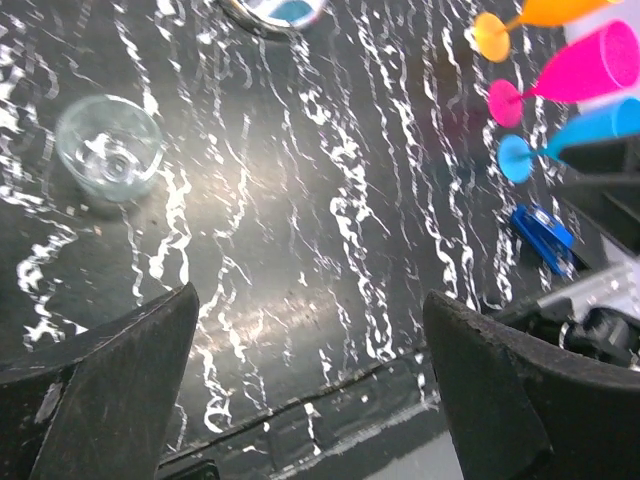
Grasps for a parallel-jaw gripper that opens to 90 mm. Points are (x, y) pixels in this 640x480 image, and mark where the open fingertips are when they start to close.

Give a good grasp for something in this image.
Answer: [[49, 155], [174, 150]]

